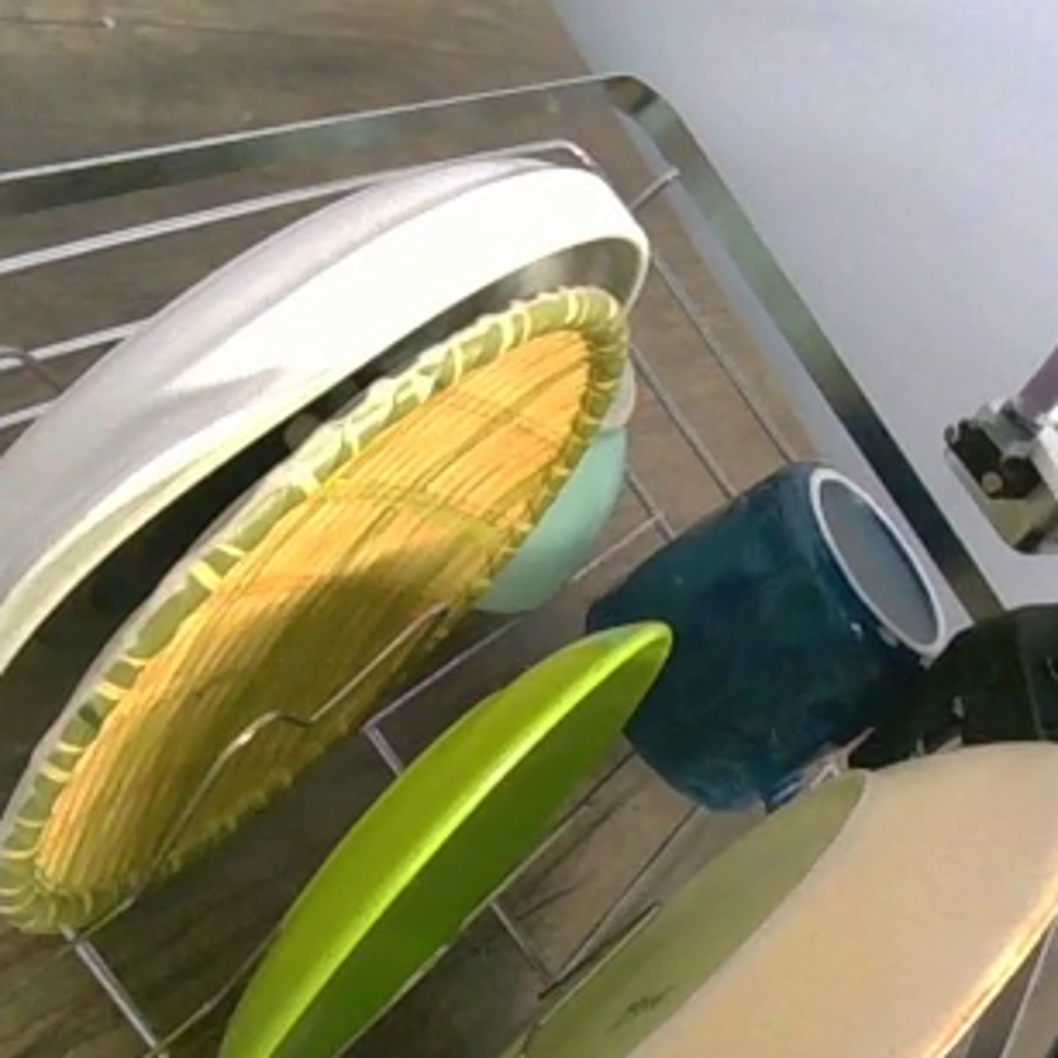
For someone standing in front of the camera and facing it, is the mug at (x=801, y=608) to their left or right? Left.
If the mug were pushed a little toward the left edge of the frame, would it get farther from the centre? No.
